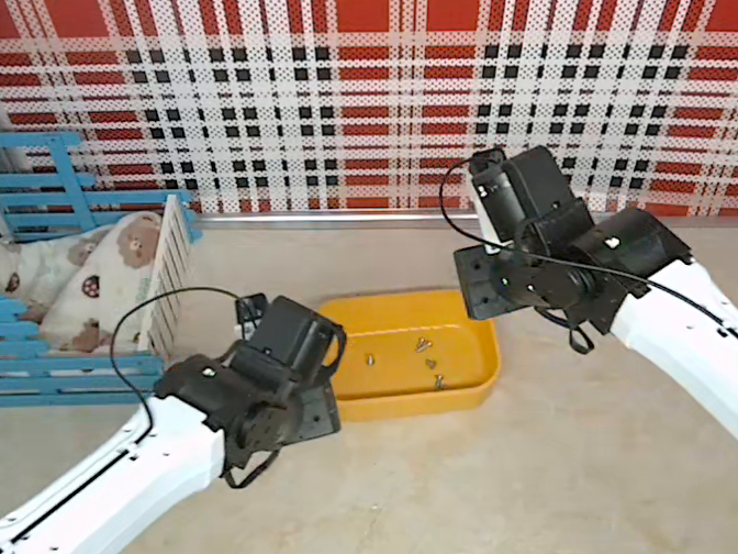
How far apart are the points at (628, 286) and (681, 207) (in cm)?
80.1
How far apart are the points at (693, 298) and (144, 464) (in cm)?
37.8
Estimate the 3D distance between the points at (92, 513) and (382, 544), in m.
0.49
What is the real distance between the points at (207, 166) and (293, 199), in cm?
14.4
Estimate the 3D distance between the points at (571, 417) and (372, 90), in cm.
51.8
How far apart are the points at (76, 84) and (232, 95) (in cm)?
21.2
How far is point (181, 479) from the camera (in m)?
0.55
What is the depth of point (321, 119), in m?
1.17
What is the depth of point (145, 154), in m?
1.21
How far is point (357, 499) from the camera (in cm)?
95.9
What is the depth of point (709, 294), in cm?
54.1
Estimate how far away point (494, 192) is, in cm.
62.7
